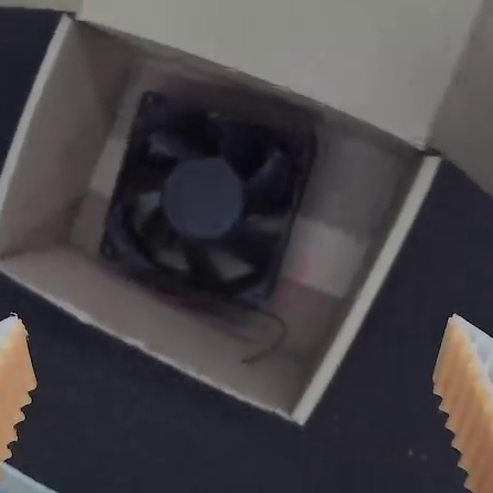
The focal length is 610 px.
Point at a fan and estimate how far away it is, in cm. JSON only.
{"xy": [206, 209], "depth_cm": 30.4}
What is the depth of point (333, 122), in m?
0.299
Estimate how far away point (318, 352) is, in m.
0.288
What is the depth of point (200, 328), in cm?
30.7
